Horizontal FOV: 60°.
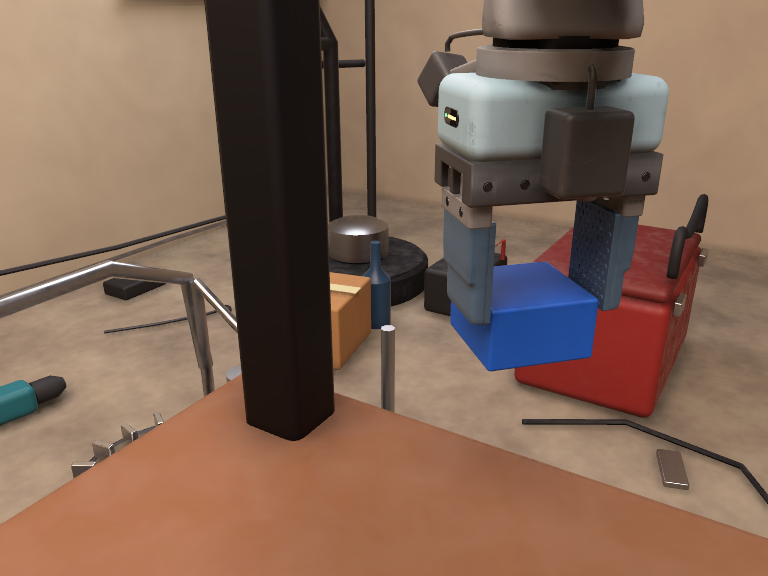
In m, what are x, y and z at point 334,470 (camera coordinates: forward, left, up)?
(0.424, 0.032, -0.116)

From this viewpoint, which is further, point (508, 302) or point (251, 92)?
point (251, 92)

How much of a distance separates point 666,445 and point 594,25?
1750 mm

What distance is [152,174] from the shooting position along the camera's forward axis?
3.136m

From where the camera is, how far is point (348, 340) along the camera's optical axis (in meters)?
2.212

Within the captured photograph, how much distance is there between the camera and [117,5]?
280.7 centimetres

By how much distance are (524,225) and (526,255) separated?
48.5 centimetres

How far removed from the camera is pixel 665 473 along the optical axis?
1664mm

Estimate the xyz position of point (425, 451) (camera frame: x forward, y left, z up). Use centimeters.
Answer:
(44.2, -2.8, -10.8)

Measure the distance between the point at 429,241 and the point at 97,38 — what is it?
1744 mm

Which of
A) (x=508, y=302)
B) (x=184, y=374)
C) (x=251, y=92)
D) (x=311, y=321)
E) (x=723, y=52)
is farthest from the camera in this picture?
(x=723, y=52)

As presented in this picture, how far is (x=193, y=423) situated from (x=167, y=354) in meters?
1.915

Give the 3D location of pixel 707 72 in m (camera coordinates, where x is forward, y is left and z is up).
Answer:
(3.019, -1.467, 0.978)

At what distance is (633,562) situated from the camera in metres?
0.353

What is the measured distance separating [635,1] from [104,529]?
0.381 m

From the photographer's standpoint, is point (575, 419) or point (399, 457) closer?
point (399, 457)

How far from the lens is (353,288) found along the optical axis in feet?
7.306

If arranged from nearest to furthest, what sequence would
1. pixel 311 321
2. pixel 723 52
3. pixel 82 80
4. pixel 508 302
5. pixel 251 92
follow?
1. pixel 508 302
2. pixel 251 92
3. pixel 311 321
4. pixel 82 80
5. pixel 723 52

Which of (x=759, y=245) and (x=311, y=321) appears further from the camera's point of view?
(x=759, y=245)

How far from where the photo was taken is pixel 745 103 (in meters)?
2.982

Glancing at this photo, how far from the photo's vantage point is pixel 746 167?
10.052 feet

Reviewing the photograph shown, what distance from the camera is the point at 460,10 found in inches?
138.59

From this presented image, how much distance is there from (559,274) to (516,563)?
15.8cm
